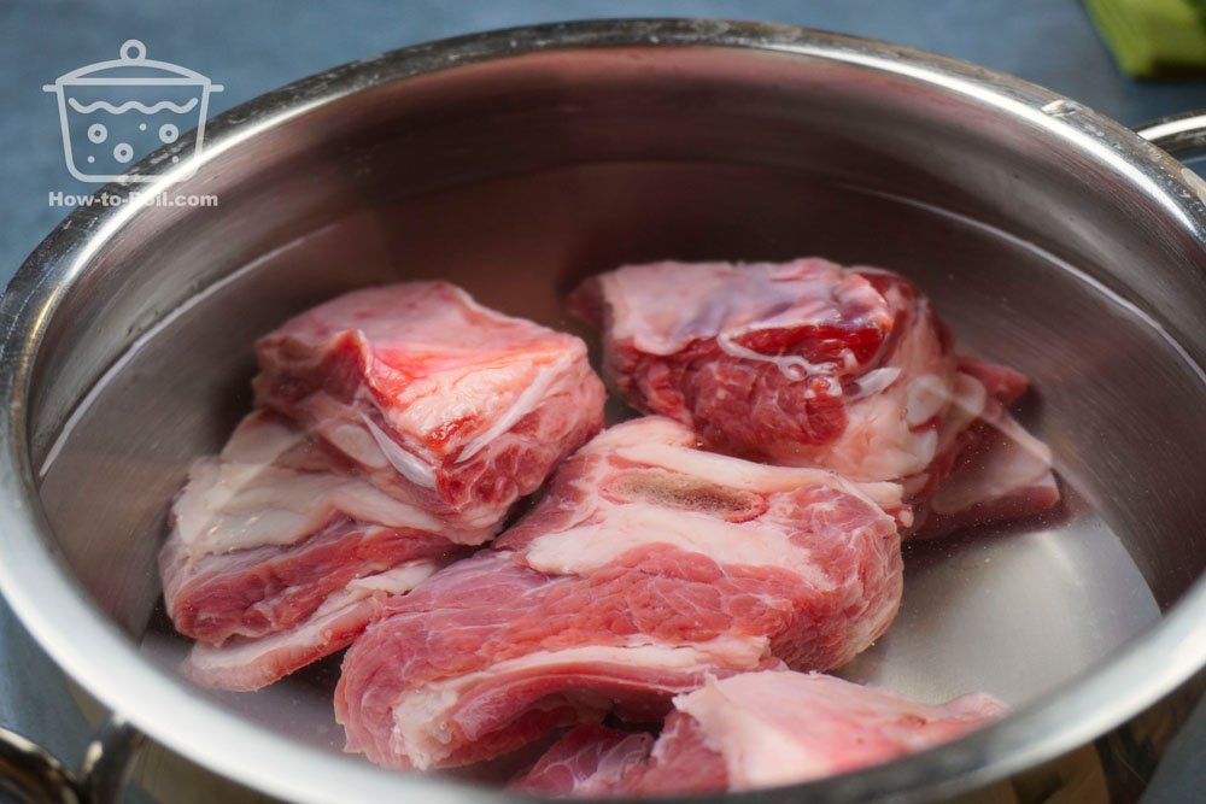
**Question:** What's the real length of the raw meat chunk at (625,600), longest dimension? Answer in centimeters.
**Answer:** About 10.2cm.

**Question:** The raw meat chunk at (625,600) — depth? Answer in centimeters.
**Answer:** About 32.0cm.

